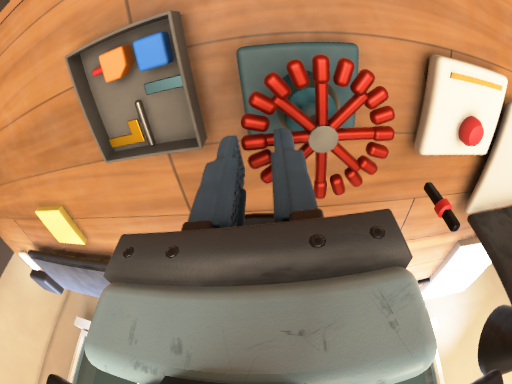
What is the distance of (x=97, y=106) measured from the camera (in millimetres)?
232

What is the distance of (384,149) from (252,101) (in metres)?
0.098

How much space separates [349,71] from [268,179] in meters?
0.091

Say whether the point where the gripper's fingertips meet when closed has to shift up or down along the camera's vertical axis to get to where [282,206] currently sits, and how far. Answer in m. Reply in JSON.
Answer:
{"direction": "down", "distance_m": 0.033}

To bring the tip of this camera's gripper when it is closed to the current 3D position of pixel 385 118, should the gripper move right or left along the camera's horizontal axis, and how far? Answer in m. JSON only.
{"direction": "right", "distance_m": 0.083}

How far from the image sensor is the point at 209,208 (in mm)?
93

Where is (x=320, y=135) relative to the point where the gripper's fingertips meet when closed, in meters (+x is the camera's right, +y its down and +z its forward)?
(0.039, -0.009, -0.010)

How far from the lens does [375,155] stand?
5.85 inches

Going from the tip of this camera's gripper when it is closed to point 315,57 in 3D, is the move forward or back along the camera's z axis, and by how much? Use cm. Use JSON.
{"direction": "back", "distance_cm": 3.9}

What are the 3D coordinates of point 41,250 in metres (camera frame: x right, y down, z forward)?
(-0.703, 0.192, 0.513)

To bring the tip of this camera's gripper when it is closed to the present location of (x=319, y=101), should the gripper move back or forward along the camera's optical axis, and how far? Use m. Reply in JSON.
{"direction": "back", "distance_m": 0.022}

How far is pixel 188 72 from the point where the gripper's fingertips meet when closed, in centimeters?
12.6

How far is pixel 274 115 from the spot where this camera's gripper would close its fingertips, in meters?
0.095

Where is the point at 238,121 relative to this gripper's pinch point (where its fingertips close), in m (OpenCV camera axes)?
(-0.022, -0.054, 0.107)

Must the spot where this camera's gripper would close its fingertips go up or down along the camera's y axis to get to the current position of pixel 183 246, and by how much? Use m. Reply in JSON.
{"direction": "down", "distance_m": 0.044}

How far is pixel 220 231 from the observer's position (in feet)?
0.230

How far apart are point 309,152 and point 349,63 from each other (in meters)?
0.064

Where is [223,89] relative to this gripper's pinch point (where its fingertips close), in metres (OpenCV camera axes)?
(-0.037, -0.084, 0.082)

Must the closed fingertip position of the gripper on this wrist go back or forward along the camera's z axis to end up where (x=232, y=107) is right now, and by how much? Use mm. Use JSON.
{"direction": "forward", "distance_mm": 96}

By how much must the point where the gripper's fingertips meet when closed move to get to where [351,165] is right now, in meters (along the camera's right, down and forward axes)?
(0.067, 0.008, 0.006)
